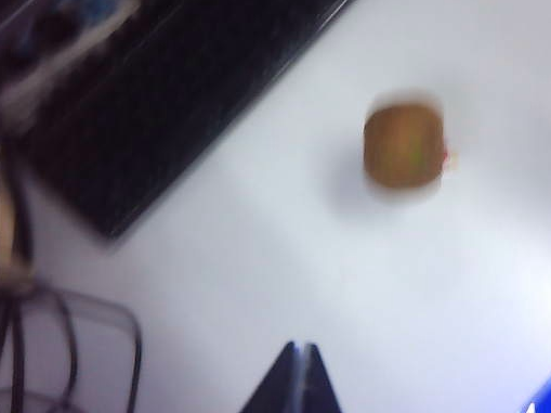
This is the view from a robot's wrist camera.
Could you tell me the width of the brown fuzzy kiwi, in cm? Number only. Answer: 5.4
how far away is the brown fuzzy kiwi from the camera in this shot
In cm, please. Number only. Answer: 30.7
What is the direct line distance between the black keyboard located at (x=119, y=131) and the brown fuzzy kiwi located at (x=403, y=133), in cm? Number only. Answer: 24.0
